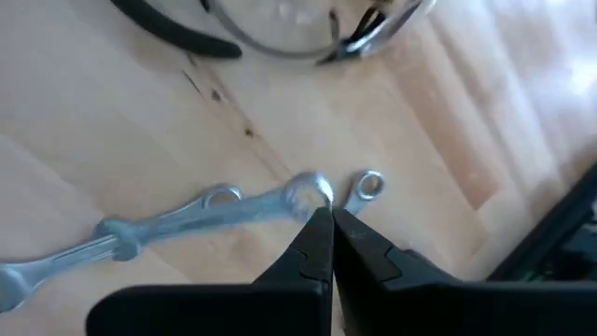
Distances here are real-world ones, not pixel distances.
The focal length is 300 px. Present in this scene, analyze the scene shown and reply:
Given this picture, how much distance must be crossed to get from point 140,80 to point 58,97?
3.6cm

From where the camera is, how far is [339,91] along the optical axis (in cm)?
18.0

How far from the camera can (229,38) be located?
0.16 m

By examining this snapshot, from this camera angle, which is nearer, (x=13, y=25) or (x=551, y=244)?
(x=13, y=25)

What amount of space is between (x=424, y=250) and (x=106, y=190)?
0.699 ft

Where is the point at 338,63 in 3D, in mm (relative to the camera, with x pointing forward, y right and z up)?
(177, 20, 62)

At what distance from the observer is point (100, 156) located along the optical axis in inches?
5.85

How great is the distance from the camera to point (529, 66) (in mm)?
222

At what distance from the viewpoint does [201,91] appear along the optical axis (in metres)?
0.16

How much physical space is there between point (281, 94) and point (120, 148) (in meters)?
0.09

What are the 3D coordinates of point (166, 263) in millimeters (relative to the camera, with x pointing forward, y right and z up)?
(169, -78, -53)

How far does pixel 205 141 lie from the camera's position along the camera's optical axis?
0.534 ft

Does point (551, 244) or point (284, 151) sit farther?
point (551, 244)

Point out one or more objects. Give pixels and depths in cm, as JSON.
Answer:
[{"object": "silver wrench", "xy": [169, 227], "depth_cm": 16.5}]

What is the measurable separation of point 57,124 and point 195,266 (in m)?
0.10

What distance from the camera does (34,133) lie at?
13.9cm

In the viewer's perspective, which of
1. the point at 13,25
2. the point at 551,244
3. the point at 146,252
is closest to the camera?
the point at 13,25

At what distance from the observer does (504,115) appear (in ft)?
0.74
